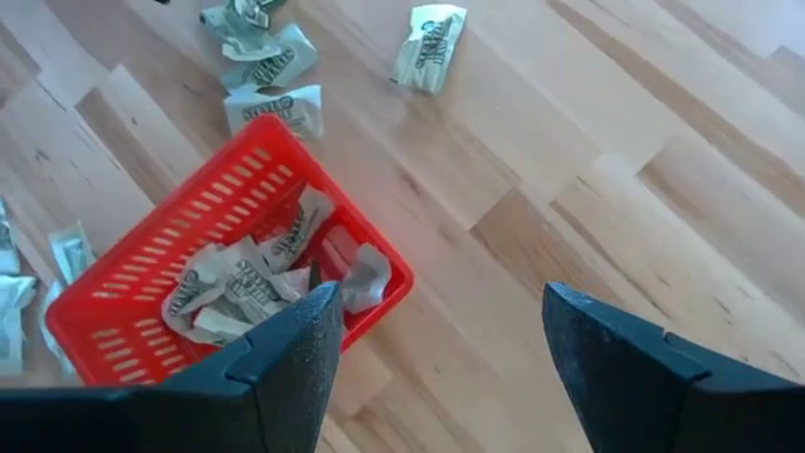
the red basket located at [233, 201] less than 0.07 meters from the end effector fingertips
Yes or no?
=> no
